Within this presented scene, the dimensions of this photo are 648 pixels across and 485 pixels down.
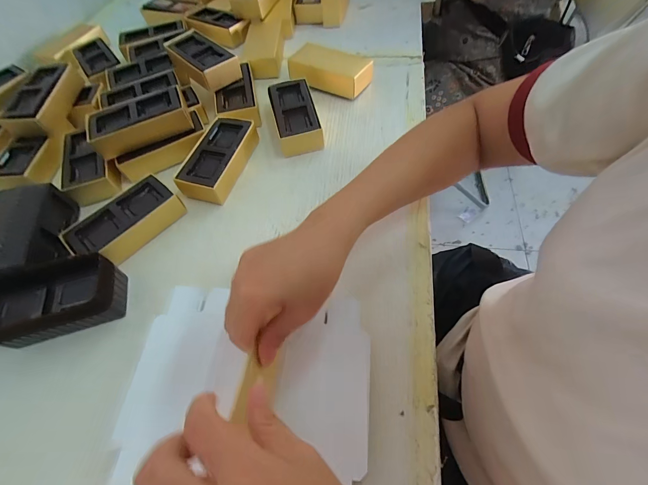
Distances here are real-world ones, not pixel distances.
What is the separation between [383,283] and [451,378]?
162 millimetres

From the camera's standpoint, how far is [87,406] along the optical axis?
34.3 centimetres

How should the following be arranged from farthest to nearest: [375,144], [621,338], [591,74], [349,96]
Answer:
[349,96], [375,144], [591,74], [621,338]

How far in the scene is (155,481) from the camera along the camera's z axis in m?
0.130

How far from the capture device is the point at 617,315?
17.1 cm

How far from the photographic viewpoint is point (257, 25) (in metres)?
0.532

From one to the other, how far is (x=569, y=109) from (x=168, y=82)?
504 millimetres

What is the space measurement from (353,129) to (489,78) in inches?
19.64

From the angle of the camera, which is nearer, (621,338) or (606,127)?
(621,338)

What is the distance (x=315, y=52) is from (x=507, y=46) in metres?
0.513

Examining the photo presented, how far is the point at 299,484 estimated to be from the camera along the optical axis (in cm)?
14.8

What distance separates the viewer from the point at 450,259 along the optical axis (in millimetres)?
518

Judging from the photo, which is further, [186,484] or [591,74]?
[591,74]

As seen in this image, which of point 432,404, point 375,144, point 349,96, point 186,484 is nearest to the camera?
point 186,484

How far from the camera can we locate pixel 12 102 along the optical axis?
40.8 centimetres

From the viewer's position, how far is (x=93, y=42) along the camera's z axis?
0.553m

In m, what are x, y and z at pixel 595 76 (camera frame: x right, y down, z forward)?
(0.175, -0.107, 0.204)

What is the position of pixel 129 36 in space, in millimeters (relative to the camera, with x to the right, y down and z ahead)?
(-344, -365, 558)

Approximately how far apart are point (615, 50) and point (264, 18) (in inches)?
20.60

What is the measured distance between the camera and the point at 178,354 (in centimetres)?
27.9

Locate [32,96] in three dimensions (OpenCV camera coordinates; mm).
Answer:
(-394, -198, 426)

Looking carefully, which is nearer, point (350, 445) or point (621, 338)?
point (621, 338)

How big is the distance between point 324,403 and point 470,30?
881 millimetres
